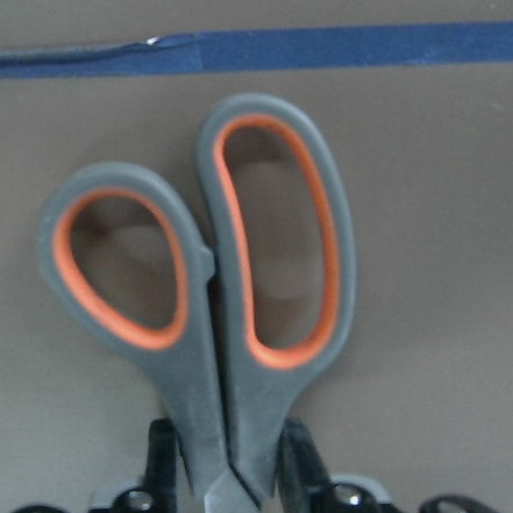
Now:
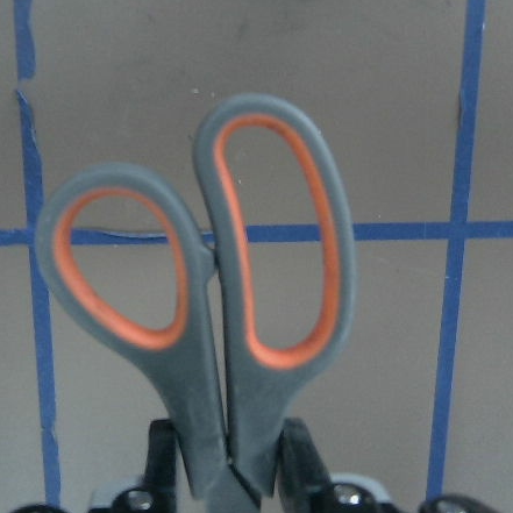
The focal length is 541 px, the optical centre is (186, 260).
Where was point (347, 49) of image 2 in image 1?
out of view
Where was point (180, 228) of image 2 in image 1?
moved
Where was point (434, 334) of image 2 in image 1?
out of view
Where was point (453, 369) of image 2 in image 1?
out of view
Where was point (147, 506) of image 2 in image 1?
on the gripper
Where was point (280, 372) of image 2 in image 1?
moved
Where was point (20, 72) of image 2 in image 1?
out of view
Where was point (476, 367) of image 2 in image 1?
out of view
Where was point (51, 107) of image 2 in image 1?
out of view
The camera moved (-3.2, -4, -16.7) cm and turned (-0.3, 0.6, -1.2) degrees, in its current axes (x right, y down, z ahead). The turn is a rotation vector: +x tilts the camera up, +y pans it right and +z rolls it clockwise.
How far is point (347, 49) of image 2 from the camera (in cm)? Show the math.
In image 1: out of view, so can't triangulate
Estimated depth ≈ 29.0 cm
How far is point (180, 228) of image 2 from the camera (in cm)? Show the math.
In image 1: it moved, so can't triangulate
Estimated depth ≈ 14.3 cm
